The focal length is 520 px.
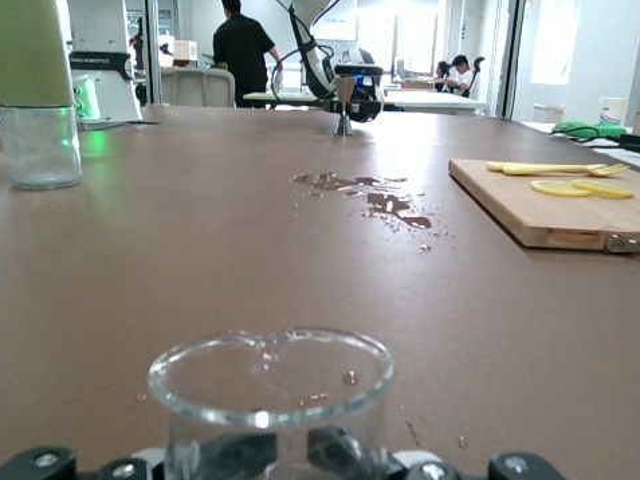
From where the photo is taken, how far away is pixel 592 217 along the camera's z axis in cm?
41.9

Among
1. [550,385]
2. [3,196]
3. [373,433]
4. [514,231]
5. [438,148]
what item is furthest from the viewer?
[438,148]

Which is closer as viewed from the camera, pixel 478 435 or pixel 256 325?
pixel 478 435

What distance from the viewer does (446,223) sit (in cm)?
45.5

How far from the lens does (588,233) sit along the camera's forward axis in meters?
0.385

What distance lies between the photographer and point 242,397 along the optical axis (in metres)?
0.136

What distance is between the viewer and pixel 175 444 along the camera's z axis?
112mm

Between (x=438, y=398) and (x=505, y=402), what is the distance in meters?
0.027

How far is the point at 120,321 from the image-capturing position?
26.4 cm

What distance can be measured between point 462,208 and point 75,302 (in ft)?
1.186

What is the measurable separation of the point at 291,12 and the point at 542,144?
24.20 inches

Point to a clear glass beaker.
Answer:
(270,402)

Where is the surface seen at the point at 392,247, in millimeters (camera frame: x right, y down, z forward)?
(55, 6, 389)

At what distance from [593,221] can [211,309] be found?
0.307 metres

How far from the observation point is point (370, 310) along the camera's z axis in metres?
0.285

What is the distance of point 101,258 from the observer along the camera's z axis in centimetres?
35.1

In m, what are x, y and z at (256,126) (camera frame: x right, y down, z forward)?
(-0.142, -0.258, 1.183)
